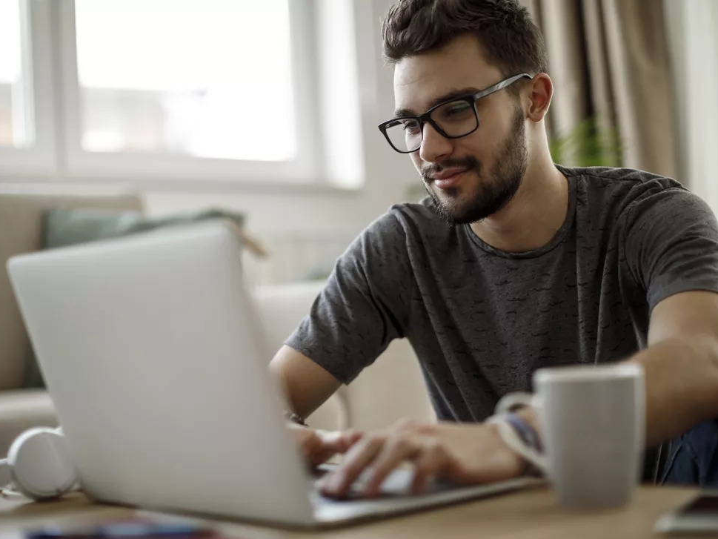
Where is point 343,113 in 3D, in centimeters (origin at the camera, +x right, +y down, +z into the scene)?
(-6, -62, 356)

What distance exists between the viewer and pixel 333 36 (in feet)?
11.8

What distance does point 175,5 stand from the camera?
3328mm

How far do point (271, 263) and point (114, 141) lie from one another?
0.70 meters

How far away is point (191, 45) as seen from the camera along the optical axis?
3365mm

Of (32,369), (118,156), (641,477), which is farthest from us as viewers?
(118,156)

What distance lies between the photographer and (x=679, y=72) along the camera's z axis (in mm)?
3442

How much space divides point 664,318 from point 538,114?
0.60 meters

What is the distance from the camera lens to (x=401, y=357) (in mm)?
2130

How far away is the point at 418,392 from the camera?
2.16 metres

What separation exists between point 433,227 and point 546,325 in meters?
0.25

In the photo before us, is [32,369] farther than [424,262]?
Yes

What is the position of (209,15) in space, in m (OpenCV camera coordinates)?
(-0.57, -0.97, 3.42)

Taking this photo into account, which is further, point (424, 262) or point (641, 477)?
point (424, 262)

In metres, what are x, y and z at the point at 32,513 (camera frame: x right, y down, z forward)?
(-0.30, 0.22, 0.82)

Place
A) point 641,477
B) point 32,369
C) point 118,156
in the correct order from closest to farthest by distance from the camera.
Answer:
point 641,477
point 32,369
point 118,156

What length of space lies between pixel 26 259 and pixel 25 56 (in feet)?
7.84

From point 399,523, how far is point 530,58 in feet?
3.27

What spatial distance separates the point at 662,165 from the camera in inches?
132

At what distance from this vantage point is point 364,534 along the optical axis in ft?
2.05

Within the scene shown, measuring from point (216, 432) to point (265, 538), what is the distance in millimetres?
82

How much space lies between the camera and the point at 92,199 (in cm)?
248

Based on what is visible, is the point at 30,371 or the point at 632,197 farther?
the point at 30,371
